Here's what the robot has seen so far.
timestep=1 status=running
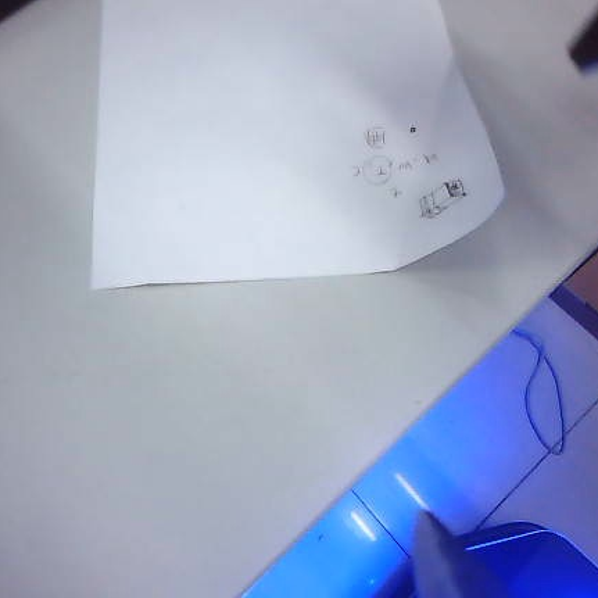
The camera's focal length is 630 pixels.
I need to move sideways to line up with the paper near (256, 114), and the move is 0.8 cm right.
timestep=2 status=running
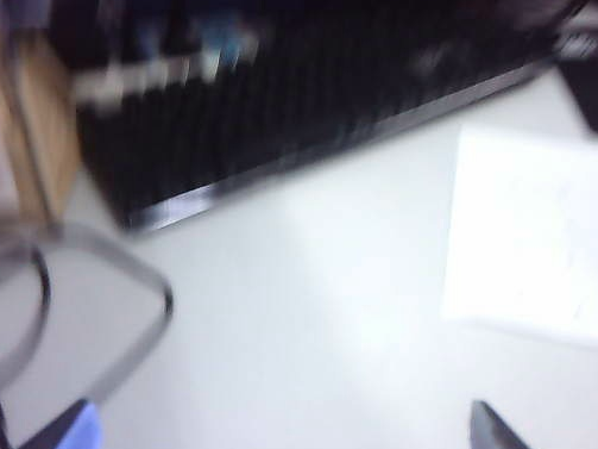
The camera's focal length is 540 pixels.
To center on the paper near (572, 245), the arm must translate right.
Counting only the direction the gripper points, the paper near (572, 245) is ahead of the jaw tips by 25.9 cm.
